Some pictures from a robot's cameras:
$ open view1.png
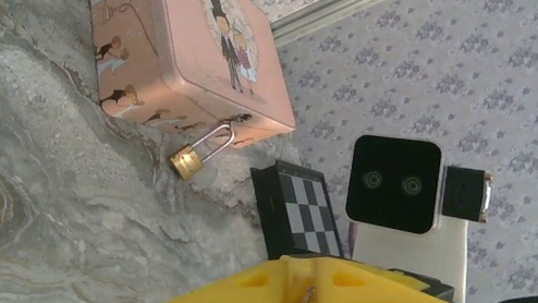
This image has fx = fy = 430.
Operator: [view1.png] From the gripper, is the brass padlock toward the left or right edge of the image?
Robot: left
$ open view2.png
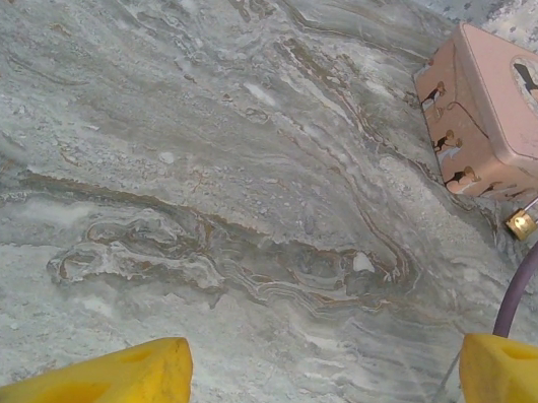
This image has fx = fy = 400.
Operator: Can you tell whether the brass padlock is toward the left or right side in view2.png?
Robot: right
